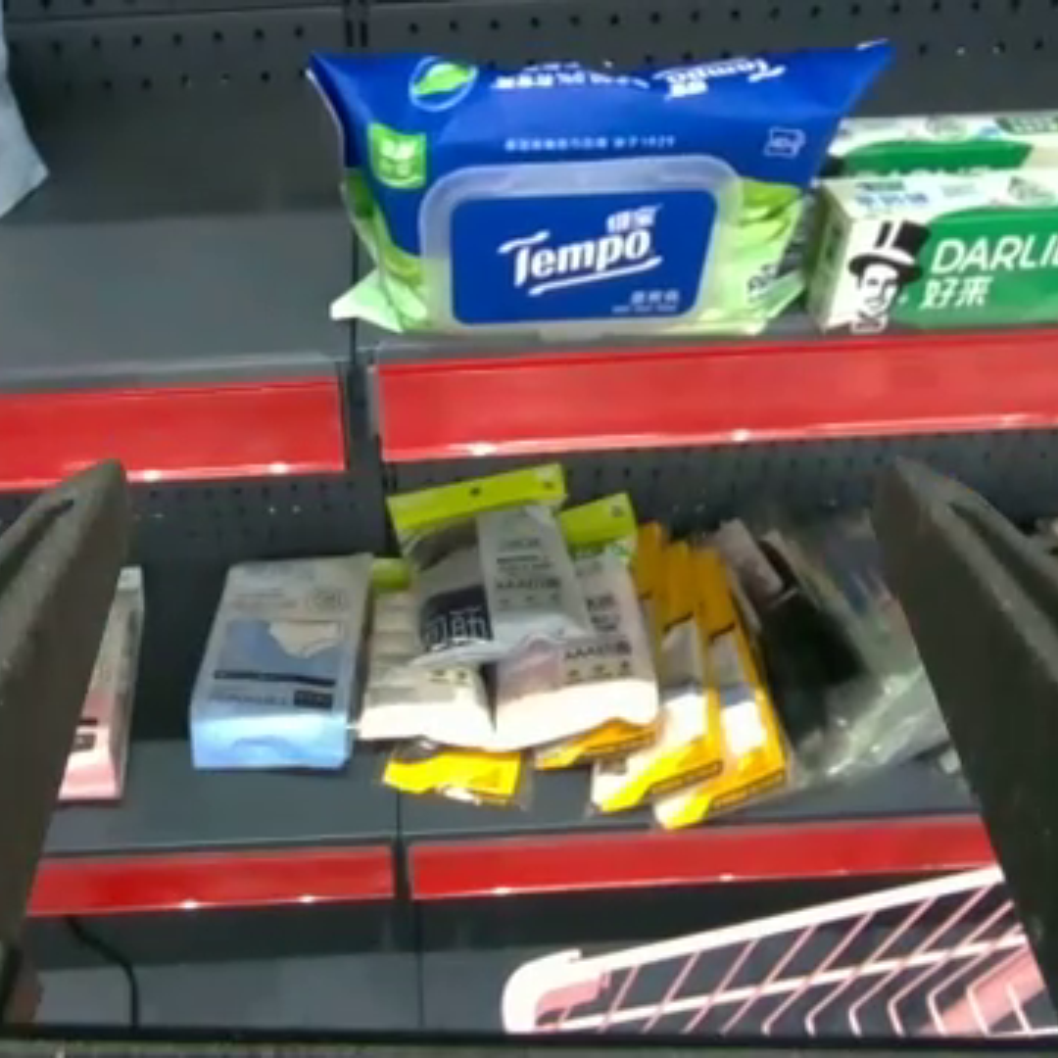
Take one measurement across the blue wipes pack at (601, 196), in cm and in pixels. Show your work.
Actual span ≈ 9.6 cm
Endpoints: (599, 71), (605, 333)
Span in the image = √((605 − 599)² + (333 − 71)²) = 262 px
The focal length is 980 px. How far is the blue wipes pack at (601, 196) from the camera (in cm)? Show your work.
Distance = focal length × actual span / span in the image = 980 × 9.6 / 262 = 35.9 cm
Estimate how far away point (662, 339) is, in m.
0.391
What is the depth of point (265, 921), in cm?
101.8
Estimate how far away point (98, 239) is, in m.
0.491
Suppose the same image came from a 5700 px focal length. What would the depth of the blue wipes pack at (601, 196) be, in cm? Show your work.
Distance = focal length × actual span / span in the image = 5700 × 9.6 / 262 = 208.9 cm
